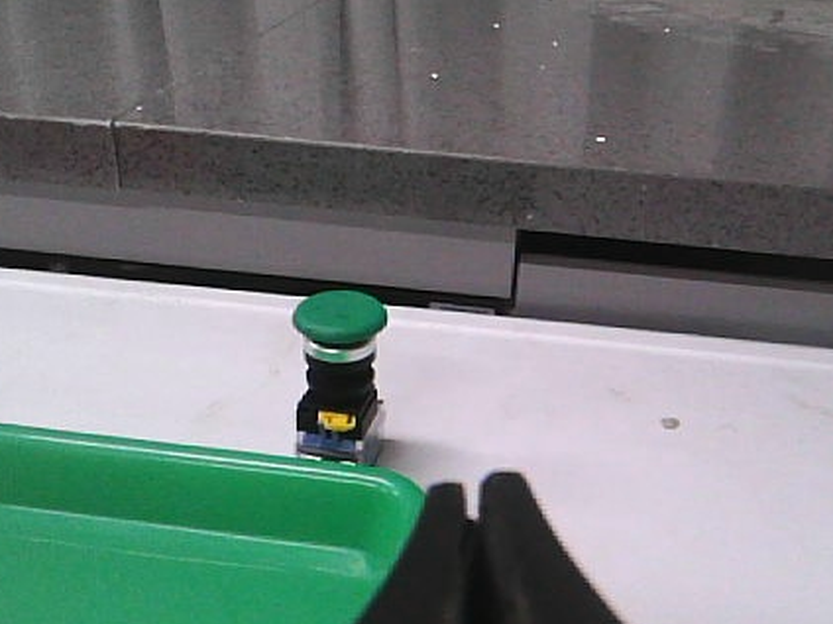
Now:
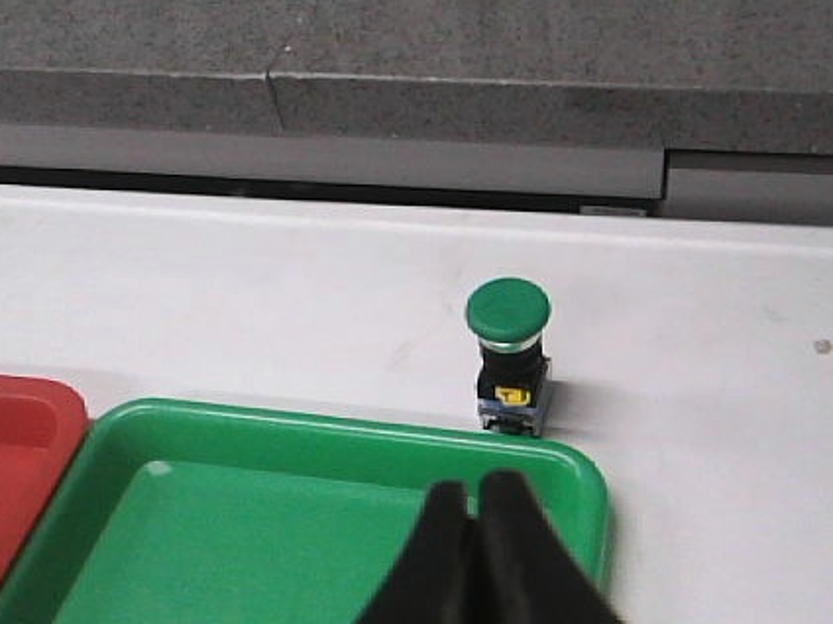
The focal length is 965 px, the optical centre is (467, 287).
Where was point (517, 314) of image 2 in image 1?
[350, 315]
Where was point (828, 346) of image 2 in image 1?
[675, 423]
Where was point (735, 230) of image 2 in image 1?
[584, 329]
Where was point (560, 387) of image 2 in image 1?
[392, 444]
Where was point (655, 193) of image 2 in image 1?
[504, 291]
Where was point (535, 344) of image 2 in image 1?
[367, 359]
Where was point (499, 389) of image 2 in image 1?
[322, 414]
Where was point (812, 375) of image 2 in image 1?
[658, 446]
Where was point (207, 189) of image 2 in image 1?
[24, 264]
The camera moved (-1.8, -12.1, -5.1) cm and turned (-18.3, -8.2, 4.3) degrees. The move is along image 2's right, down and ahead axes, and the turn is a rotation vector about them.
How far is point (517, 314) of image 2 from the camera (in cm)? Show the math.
In image 1: (350, 315)
Lens distortion: small
With the camera's turn undone = (350, 315) rotated by (18.3, 8.2, -4.3) degrees = (478, 3)
Shift in y = 3 - 314 = -311 px
Pixels from centre = 3 - 287 = -284 px
Depth = (focal length × move down - pixels from centre × move ahead) / shift = (965 × (-12.1) - (-284) × (-5.1)) / (-311) = (-11676.5 - 1448.4) / (-311) = -13124.9 / (-311) = 42.2 cm
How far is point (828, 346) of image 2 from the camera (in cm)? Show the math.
In image 1: (675, 423)
Lens distortion: small
With the camera's turn undone = (675, 423) rotated by (18.3, 8.2, -4.3) degrees = (827, 88)
Shift in y = 88 - 346 = -258 px
Pixels from centre = 88 - 287 = -199 px
Depth = (focal length × move down - pixels from centre × move ahead) / shift = (965 × (-12.1) - (-199) × (-5.1)) / (-258) = (-11676.5 - 1014.9) / (-258) = -12691.4 / (-258) = 49.2 cm
